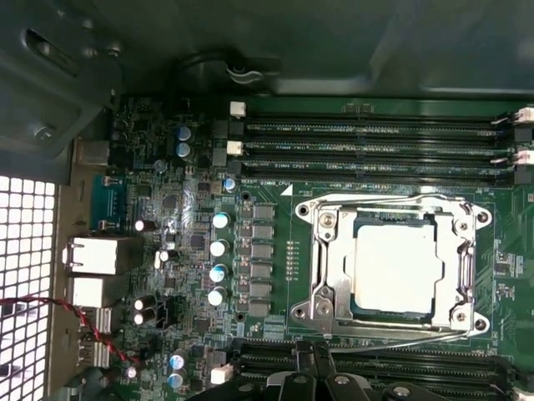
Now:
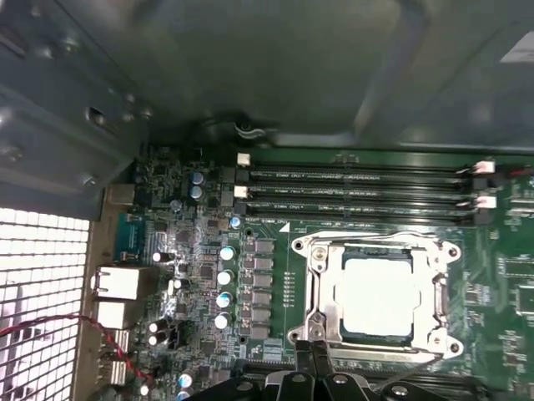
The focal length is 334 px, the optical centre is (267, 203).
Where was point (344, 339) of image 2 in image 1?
[355, 316]
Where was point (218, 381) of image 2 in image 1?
[213, 362]
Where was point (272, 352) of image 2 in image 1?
[273, 331]
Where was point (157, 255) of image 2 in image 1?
[140, 223]
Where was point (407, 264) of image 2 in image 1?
[429, 231]
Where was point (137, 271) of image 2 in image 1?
[115, 242]
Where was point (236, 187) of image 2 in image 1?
[229, 143]
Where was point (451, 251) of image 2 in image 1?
[481, 216]
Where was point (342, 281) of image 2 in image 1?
[354, 251]
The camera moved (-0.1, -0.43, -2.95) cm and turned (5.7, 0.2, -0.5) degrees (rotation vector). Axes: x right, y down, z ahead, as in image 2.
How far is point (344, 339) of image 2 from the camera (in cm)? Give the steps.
In image 1: (355, 316)
Lens distortion: small
Without the rotation = (355, 316) rotated by (-5.7, -0.2, 0.5) degrees = (356, 355)
Disparity in y = 355 - 339 = 16 px
Pixels from centre = 355 - 203 = 152 px
Depth = (focal length * move down - pixels from centre * move ahead) / disparity = (334 * (-0.43) - 152 * (-2.95)) / 16 = (-143.62 - (-448.4)) / 16 = 304.78 / 16 = 19.0 cm
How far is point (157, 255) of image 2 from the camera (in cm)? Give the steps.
In image 1: (140, 223)
Lens distortion: small
Without the rotation = (140, 223) rotated by (-5.7, -0.2, 0.5) degrees = (137, 256)
Disparity in x = 137 - 157 = -20 px
Pixels from centre = 137 - 267 = -130 px
Depth = (focal length * move right - pixels from centre * move ahead) / disparity = (334 * (-0.1) - (-130) * (-2.95)) / (-20) = (-33.4 - 383.5) / (-20) = -416.9 / (-20) = 20.8 cm
